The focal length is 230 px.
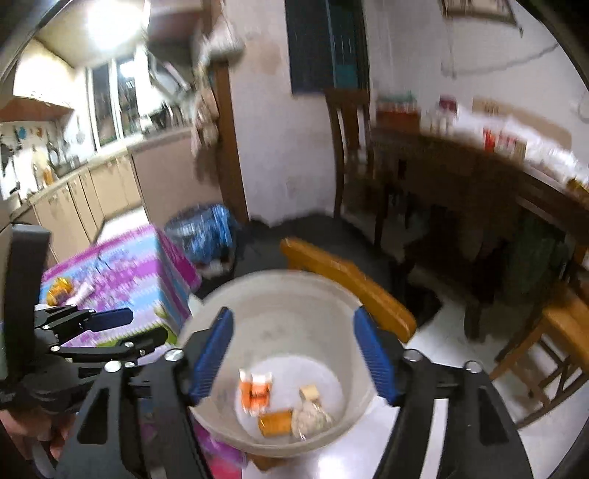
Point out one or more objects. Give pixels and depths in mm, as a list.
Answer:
- orange roll (276, 422): 303 mm
- crumpled pale wrapper (311, 418): 295 mm

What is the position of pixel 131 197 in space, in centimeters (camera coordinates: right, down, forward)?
(-198.8, -66.9, 220.5)

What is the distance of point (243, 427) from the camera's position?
30.7 cm

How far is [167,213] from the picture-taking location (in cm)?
125.4

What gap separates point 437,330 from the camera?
772 millimetres

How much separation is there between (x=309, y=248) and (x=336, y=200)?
48.31 inches

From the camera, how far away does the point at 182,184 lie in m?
1.231

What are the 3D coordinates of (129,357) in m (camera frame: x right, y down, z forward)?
(-0.114, 0.073, 0.113)

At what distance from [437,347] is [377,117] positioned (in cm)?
150.9

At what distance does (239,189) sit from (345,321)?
1.035 meters

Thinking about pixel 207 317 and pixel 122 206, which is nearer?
pixel 207 317

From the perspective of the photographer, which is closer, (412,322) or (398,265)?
(412,322)

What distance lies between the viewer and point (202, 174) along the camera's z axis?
4.182 ft

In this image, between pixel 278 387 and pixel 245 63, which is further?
pixel 245 63

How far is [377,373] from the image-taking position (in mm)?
80

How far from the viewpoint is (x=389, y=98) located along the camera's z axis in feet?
4.087

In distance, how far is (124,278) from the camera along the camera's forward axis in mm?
381

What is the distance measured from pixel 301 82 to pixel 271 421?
4.783ft
